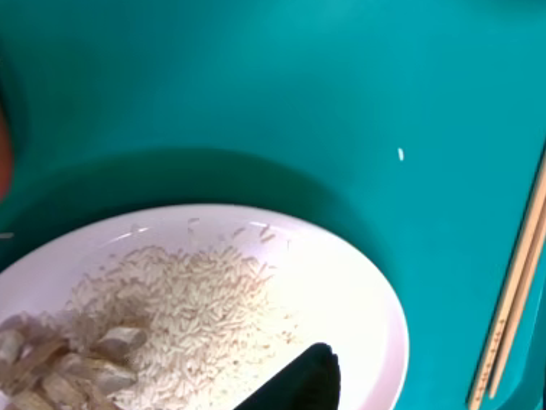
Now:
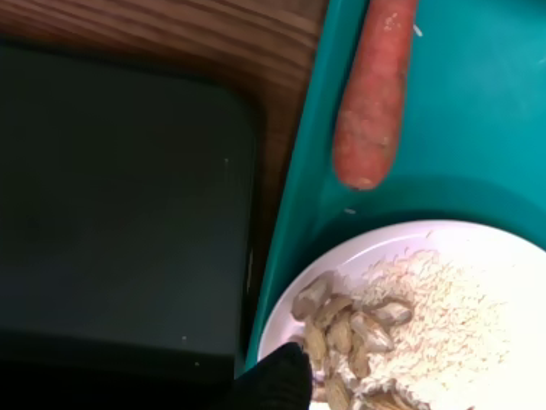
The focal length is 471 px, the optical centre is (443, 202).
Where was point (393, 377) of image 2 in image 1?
[157, 407]
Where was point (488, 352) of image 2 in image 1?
[269, 337]
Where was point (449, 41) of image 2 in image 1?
out of view
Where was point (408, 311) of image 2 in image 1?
[140, 330]
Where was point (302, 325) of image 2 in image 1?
[2, 395]
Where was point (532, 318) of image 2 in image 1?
[308, 282]
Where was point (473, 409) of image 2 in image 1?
hidden
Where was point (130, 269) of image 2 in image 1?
out of view
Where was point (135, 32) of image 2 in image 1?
out of view
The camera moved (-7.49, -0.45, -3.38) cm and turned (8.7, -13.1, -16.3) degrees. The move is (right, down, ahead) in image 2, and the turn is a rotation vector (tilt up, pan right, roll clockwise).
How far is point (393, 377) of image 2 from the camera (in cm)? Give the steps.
Same point in image 1: (157, 407)
Lens distortion: small
Without the rotation = (157, 407) rotated by (-8.7, 13.1, 16.3) degrees = (224, 395)
Parallax in x = 224 - 393 = -169 px
Pixels from centre = 224 - 443 = -219 px
Depth = (focal length · move right - pixels from centre · move ahead) / parallax = (471 · (-7.49) - (-219) · (-3.38)) / (-169) = (-3527.79 - 740.22) / (-169) = -4268.01 / (-169) = 25.3 cm
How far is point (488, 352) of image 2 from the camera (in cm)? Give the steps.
Same point in image 1: (269, 337)
Lens distortion: small
Without the rotation = (269, 337) rotated by (-8.7, 13.1, 16.3) degrees = (338, 366)
Parallax in x = 338 - 488 = -150 px
Pixels from centre = 338 - 443 = -105 px
Depth = (focal length · move right - pixels from centre · move ahead) / parallax = (471 · (-7.49) - (-105) · (-3.38)) / (-150) = (-3527.79 - 354.9) / (-150) = -3882.69 / (-150) = 25.9 cm
